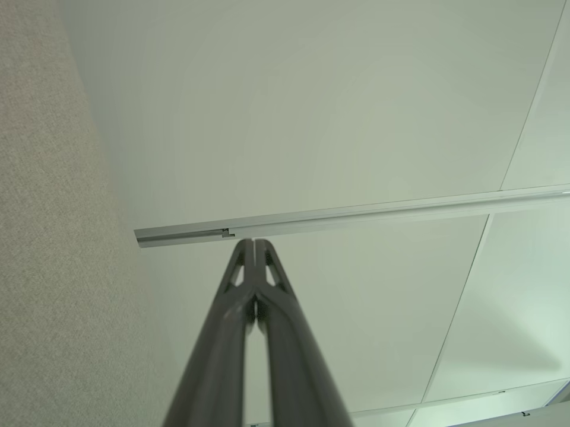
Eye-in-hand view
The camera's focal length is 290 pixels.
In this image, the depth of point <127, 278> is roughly 35.5 cm.
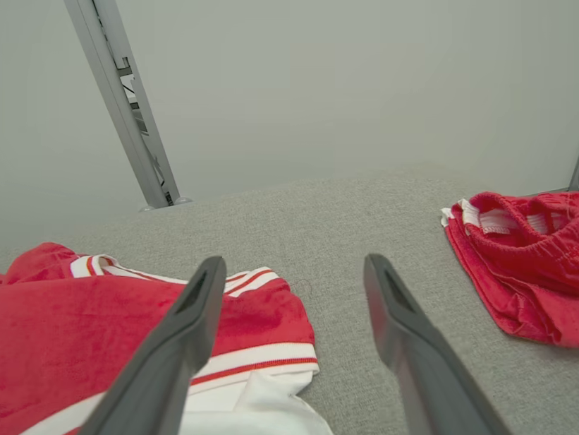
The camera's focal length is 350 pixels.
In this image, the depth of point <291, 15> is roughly 51.9 cm.
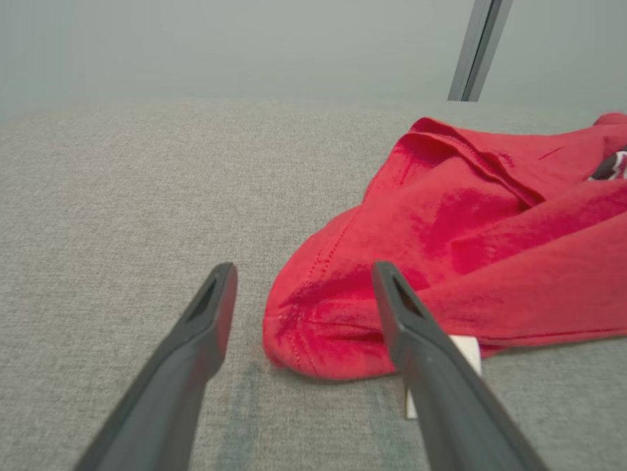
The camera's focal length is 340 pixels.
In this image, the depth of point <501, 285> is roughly 12.6 cm.
